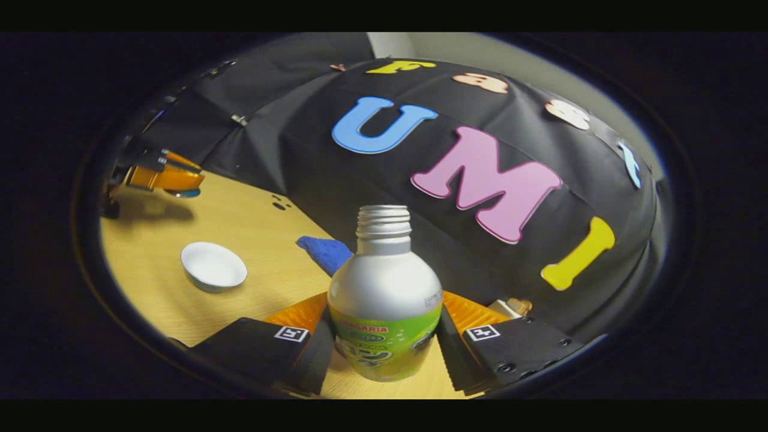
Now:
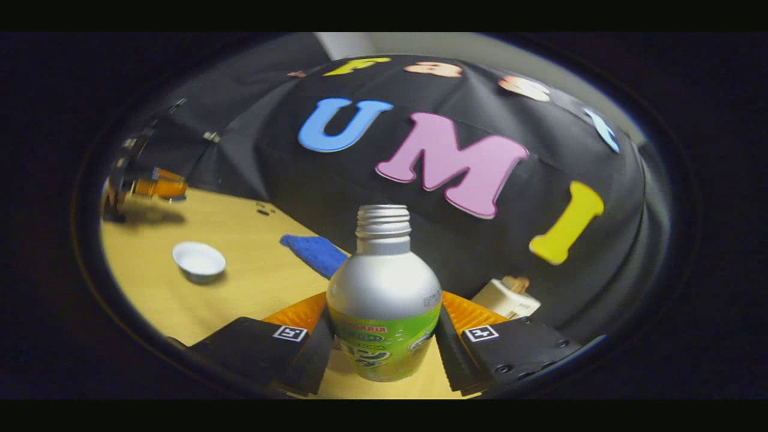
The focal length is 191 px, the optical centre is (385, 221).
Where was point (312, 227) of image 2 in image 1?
[330, 230]
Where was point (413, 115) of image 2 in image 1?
[458, 128]
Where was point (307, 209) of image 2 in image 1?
[328, 210]
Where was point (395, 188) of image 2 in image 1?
[427, 202]
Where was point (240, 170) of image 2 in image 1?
[262, 158]
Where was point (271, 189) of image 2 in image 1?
[291, 183]
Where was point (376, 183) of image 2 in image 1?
[408, 194]
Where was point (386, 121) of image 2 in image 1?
[428, 130]
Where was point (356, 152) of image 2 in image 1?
[392, 158]
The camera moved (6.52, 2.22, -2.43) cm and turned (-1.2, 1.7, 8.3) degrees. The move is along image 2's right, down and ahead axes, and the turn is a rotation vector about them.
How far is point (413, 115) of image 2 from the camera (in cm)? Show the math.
Match in image 1: (458, 128)
Lens distortion: too large to triangulate
Depth ≈ 51.3 cm
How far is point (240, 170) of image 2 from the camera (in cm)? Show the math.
Match in image 1: (262, 158)
Lens distortion: too large to triangulate
Depth ≈ 55.8 cm
